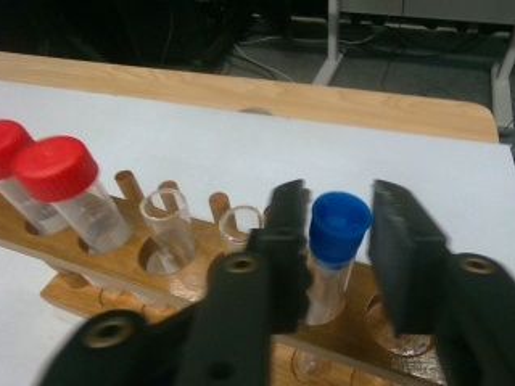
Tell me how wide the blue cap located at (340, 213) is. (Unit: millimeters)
roughly 12 mm
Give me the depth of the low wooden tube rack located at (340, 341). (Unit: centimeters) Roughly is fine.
I'd say 10 cm.
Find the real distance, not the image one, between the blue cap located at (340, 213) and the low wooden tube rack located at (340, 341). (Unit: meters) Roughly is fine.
Estimated: 0.04 m.
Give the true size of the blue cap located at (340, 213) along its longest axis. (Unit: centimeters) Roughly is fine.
It measures roughly 2 cm.
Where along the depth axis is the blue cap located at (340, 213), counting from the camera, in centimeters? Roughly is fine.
Depth: 9 cm.
